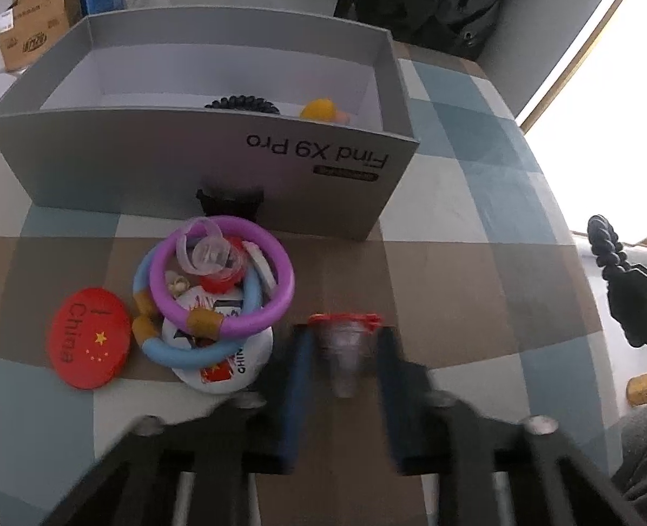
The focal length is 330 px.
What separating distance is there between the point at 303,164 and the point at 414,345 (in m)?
0.09

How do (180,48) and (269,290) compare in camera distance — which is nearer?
(269,290)

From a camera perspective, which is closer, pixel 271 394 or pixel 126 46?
pixel 271 394

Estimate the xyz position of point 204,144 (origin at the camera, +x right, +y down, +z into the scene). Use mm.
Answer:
(-40, -40, 102)

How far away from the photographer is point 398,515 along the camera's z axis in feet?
0.33

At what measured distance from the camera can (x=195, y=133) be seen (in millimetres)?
98

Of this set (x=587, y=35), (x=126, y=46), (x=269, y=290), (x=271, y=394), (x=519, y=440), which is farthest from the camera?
(x=587, y=35)

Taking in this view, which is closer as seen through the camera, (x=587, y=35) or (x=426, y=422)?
(x=426, y=422)

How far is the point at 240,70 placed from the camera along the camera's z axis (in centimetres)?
16.8

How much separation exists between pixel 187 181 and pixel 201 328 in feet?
0.19

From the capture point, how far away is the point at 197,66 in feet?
0.53

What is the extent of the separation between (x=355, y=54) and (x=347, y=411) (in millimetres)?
177

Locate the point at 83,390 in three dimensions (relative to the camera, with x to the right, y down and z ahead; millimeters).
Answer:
(-97, 51, 101)

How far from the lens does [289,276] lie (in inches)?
4.81

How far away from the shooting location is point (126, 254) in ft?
0.43

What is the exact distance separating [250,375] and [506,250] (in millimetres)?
150

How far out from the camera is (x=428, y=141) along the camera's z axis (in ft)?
0.66

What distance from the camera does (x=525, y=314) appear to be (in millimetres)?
153

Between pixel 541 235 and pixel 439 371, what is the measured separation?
0.401ft

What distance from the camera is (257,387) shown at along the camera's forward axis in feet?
0.28

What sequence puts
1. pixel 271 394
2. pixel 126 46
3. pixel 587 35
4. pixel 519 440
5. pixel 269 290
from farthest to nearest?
pixel 587 35 → pixel 126 46 → pixel 269 290 → pixel 271 394 → pixel 519 440

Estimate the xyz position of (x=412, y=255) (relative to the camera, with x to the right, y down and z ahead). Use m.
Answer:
(0.043, -0.003, 0.158)

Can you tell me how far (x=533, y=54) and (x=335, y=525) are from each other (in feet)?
1.64
